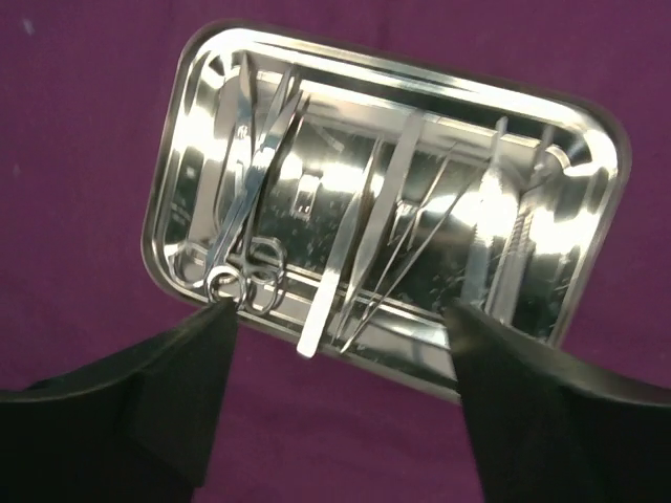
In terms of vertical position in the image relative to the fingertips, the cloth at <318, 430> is further down.
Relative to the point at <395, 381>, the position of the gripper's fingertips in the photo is higher.
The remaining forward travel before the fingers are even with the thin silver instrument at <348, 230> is 3.1 inches.
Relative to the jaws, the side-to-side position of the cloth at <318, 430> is 0.6 inches to the left.
